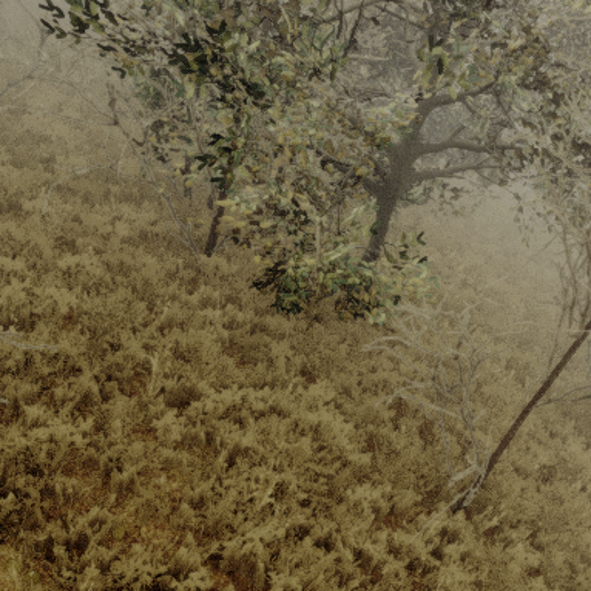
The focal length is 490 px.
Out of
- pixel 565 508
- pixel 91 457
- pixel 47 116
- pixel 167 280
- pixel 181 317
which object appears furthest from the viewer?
pixel 47 116

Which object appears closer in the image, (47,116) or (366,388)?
(366,388)

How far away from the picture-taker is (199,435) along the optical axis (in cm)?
580

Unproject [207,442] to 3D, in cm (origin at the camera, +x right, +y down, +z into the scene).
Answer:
(-98, 169, 596)

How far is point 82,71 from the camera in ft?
51.3

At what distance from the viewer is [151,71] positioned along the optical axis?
8742mm

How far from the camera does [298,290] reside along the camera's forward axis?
20.0 ft

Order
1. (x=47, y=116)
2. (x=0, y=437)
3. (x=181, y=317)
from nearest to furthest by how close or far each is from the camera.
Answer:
(x=0, y=437)
(x=181, y=317)
(x=47, y=116)

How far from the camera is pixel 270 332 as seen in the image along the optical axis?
7.96m

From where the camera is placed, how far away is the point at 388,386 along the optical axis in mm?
7357

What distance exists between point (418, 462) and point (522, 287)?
8750mm

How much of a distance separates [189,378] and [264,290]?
1481mm

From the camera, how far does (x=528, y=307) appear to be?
11477mm

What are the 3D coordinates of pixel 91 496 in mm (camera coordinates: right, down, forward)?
(-1873, 1879, 4991)

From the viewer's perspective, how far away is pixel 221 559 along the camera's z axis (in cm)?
487

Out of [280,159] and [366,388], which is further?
[366,388]

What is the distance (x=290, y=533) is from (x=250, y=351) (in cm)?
285

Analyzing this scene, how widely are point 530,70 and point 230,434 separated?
5.43 metres

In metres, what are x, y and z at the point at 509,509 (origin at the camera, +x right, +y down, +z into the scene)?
(2.59, 2.58, 5.72)

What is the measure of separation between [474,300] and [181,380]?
24.1ft

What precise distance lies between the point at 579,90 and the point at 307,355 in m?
5.09

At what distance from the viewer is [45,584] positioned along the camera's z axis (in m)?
4.34

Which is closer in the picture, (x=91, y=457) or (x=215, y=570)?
(x=215, y=570)
